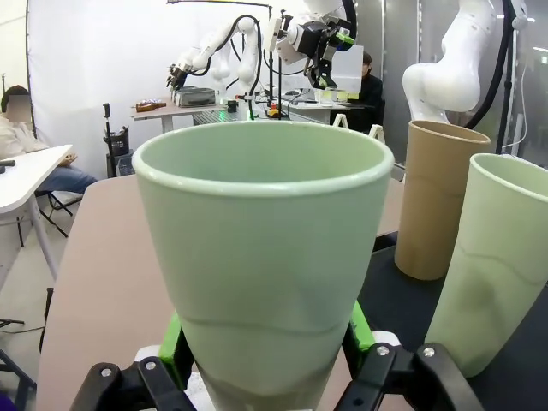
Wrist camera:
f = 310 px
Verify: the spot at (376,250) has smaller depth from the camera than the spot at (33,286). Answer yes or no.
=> Yes
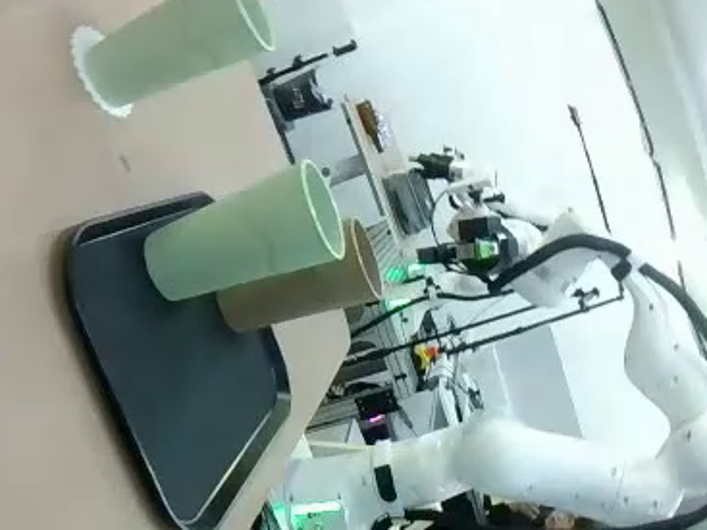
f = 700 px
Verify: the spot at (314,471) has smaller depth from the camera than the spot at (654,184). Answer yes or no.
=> Yes
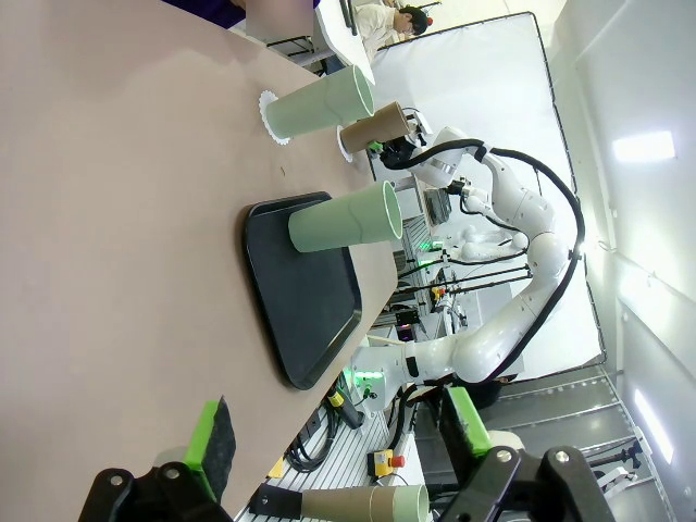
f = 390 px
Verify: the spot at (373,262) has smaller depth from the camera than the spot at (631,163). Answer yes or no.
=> Yes
